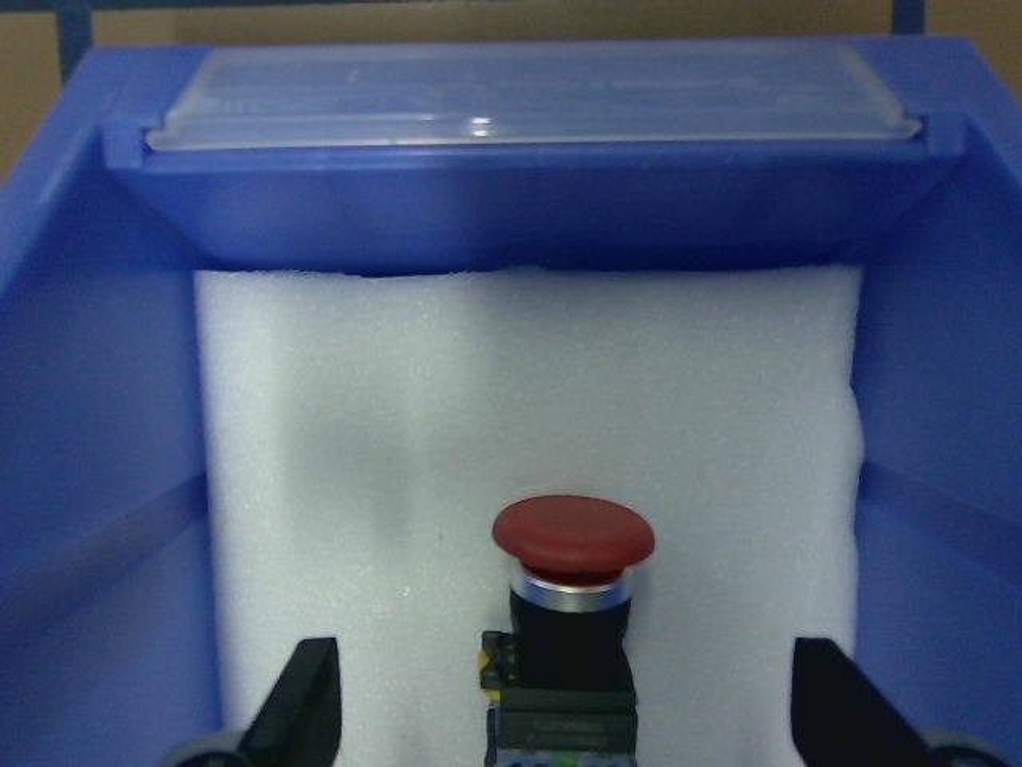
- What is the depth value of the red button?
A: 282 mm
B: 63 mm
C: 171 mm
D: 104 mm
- C
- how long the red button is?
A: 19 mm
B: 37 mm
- B
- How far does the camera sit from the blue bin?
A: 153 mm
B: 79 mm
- A
